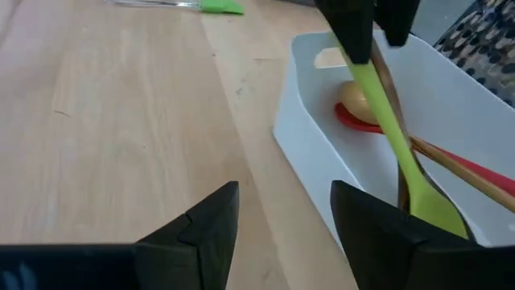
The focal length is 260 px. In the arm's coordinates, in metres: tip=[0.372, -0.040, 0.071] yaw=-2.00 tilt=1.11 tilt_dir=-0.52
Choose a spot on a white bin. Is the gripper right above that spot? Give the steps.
White bin: at (460, 118)
Going straight down, the gripper lands at: (255, 257)
Offset right in the image ≈ 0.155 m
Offset up in the image ≈ 0.096 m
Image right, in the arm's axes = (cos(yaw), sin(yaw)) = (cos(-2.00), sin(-2.00)) = (-0.416, -0.909)
Image up, in the arm's axes = (-sin(yaw), cos(yaw)) = (0.909, -0.416)
Move = offset right × image right + offset up × image up = 0.155 × (-0.416, -0.909) + 0.096 × (0.909, -0.416) = (0.023, -0.181) m
Goal = tip + move = (0.372, -0.040) + (0.023, -0.181) = (0.395, -0.221) m
Distance to move = √(0.023² + (-0.181)²) = 0.182 m
Lined up (within 0.02 m)? 0.182 ≥ 0.02, so no
